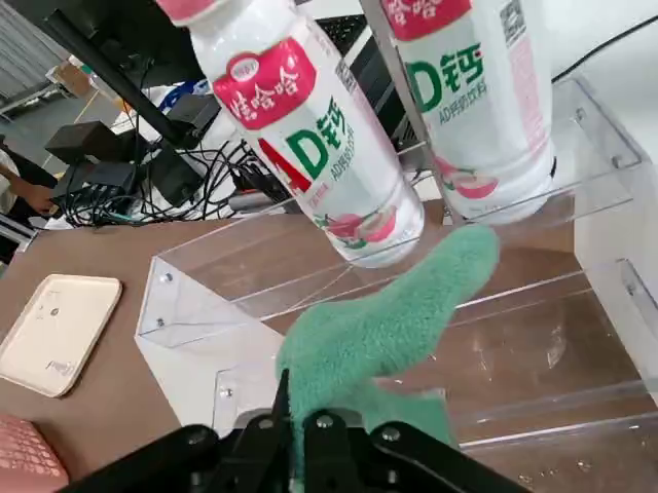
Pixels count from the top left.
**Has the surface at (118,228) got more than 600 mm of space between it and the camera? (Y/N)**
Y

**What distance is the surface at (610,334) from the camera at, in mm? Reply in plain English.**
The range from the camera to the surface at (610,334) is 351 mm.

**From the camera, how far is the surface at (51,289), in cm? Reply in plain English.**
Seen from the camera, the surface at (51,289) lies at a depth of 85.0 cm.

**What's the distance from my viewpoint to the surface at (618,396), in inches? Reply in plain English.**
The distance between the lens and the surface at (618,396) is 12.8 in.

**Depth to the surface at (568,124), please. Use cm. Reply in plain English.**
The distance from the camera to the surface at (568,124) is 25.6 cm.

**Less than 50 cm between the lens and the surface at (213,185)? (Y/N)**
N

